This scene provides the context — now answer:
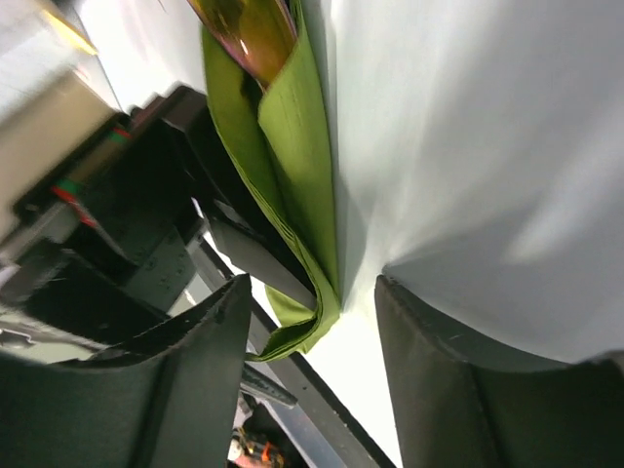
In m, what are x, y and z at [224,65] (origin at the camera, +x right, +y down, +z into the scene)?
(-0.032, -0.060, 0.133)

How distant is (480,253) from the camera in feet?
0.341

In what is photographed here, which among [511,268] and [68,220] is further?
[68,220]

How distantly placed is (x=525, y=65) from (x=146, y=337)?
96 millimetres

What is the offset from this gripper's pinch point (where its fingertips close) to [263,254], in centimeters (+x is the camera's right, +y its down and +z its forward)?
(-2.3, -0.8, 2.7)

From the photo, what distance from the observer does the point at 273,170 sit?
153 millimetres

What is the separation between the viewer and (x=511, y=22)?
0.068 meters

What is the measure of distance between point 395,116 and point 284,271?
0.098 meters

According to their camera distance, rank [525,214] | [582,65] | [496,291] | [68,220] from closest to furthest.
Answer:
[582,65] → [525,214] → [496,291] → [68,220]

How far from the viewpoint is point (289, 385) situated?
432 mm

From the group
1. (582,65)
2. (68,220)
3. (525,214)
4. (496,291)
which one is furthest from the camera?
(68,220)

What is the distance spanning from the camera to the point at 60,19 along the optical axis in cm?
8.5

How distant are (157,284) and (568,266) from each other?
6.29 inches

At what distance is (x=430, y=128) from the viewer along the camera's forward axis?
0.311 ft

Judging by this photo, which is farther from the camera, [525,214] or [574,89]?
[525,214]

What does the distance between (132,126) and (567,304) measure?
142mm

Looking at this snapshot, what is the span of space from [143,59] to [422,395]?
10.29 inches

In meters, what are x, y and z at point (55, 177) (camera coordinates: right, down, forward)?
(-0.084, -0.019, 0.121)

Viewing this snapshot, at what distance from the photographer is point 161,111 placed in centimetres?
13.5

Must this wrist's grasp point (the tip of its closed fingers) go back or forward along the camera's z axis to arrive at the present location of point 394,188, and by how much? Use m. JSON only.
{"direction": "back", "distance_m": 0.031}

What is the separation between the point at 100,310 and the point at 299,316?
0.116 m

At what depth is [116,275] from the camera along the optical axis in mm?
152

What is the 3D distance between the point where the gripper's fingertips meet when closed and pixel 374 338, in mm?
61

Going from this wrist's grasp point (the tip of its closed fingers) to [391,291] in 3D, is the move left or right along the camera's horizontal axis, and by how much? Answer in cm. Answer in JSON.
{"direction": "right", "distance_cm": 2.6}

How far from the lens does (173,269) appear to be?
184mm

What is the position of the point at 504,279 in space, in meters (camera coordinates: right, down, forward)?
(0.051, 0.012, 0.102)

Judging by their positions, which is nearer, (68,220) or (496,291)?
(496,291)
